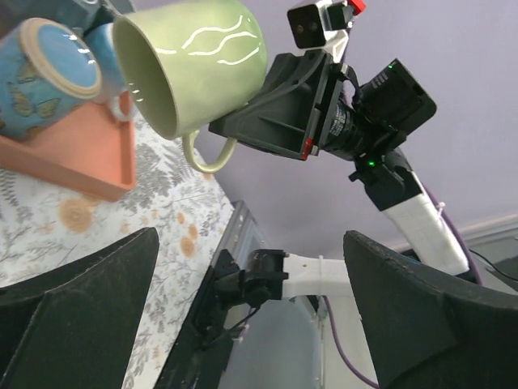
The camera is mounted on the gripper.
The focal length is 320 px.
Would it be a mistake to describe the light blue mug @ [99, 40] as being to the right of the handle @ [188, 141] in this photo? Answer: Yes
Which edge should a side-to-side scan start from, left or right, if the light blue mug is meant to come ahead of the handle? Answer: Left
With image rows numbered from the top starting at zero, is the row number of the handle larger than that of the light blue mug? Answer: Yes
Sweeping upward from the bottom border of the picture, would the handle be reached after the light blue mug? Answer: No
